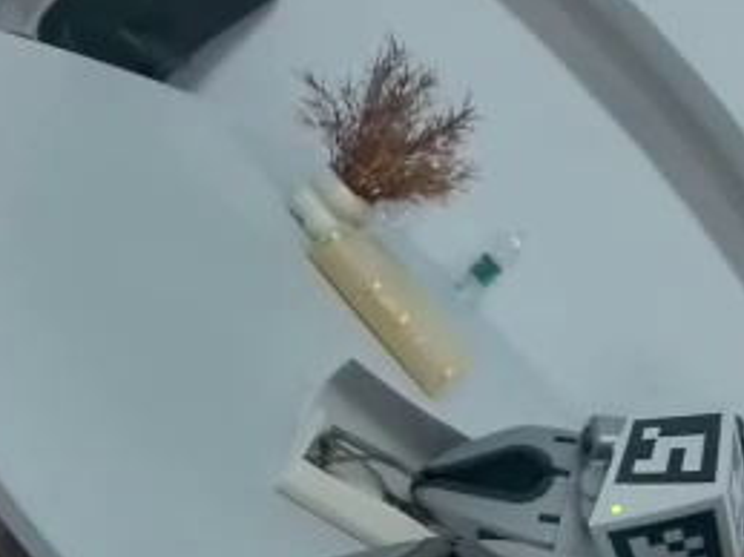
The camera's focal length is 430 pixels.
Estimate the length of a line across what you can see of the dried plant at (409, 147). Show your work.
Physical size ~ 18.6 cm
Edge pixels: (362, 74), (443, 199)
Size in the image = sqrt((443 - 362)**2 + (199 - 74)**2) = 149 px
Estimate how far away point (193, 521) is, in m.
0.174
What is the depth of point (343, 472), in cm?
26.4
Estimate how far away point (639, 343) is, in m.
1.056
